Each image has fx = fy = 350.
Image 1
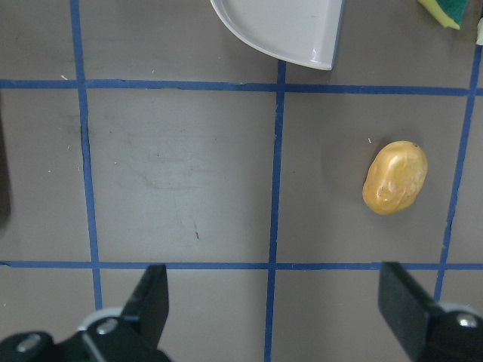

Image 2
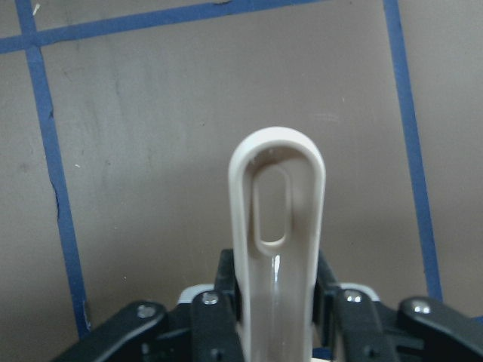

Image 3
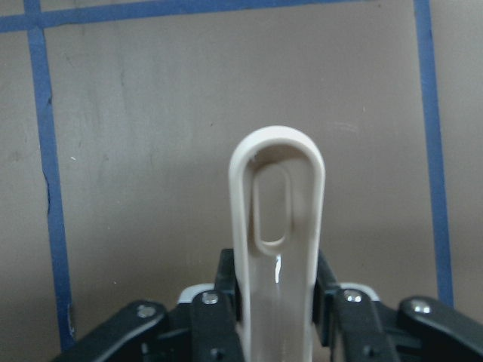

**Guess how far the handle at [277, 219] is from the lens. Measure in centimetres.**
Depth: 21.9cm.

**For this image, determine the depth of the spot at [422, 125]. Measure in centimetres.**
Close to 22.0cm.

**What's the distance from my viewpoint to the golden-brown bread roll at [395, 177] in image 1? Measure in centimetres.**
About 40.8cm from the camera.

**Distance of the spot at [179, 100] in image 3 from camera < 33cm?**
yes

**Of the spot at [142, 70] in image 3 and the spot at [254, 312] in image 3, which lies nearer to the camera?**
It looks like the spot at [254, 312] in image 3 is nearer.

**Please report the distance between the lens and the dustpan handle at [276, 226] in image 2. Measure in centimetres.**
It's 23.7cm away.

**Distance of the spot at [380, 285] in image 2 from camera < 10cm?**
no

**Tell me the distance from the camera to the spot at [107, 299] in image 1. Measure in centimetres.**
Its depth is about 48.9cm.

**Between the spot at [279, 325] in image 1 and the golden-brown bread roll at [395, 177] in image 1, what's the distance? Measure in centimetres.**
26.8cm or so.

